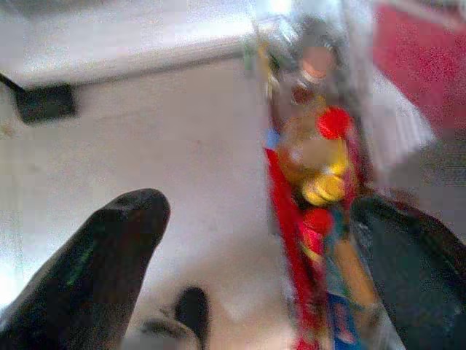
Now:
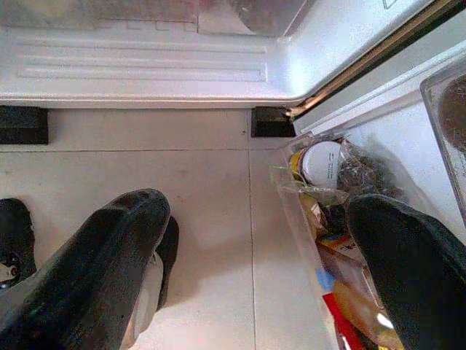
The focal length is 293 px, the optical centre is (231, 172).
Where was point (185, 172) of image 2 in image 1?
[201, 114]
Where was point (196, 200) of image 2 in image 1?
[217, 136]
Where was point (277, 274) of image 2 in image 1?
hidden
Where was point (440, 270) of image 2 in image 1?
on the gripper
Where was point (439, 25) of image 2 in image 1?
out of view
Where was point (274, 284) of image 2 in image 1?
hidden
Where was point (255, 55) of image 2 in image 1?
out of view
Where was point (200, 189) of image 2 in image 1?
[218, 126]
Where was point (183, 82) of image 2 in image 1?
[182, 27]
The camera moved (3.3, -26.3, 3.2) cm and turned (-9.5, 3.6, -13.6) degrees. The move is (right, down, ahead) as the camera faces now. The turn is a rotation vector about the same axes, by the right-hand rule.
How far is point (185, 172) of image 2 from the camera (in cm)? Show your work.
Match in image 1: (201, 114)
Lens distortion: small
Without the rotation = (201, 114) rotated by (9.5, -3.6, 13.6) degrees = (202, 53)
Shift in y = 53 - 172 = -119 px
Pixels from centre = 53 - 172 = -119 px
Depth = (focal length · move down - pixels from centre · move ahead) / shift = (293 · (-26.3) - (-119) · 3.2) / (-119) = (-7705.9 - (-380.8)) / (-119) = -7325.1 / (-119) = 61.6 cm
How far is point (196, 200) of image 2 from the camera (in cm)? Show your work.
Match in image 1: (217, 136)
Lens distortion: small
Without the rotation = (217, 136) rotated by (9.5, -3.6, 13.6) degrees = (213, 81)
Shift in y = 81 - 200 = -119 px
Pixels from centre = 81 - 172 = -91 px
Depth = (focal length · move down - pixels from centre · move ahead) / shift = (293 · (-26.3) - (-91) · 3.2) / (-119) = (-7705.9 - (-291.2)) / (-119) = -7414.7 / (-119) = 62.3 cm
